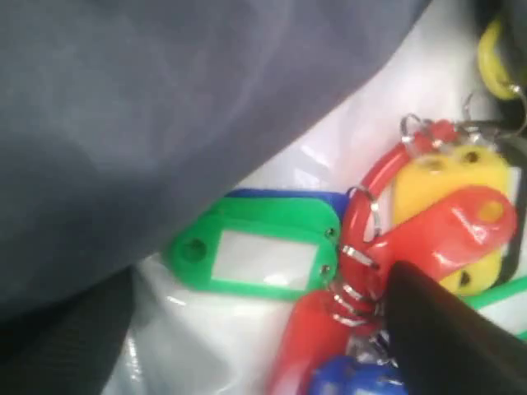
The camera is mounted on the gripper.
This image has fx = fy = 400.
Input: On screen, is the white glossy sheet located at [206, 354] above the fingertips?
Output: No.
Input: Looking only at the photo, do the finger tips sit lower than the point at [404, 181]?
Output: Yes.
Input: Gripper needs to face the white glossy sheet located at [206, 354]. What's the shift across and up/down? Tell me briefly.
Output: Roughly 1.4 cm left and 0.4 cm down.
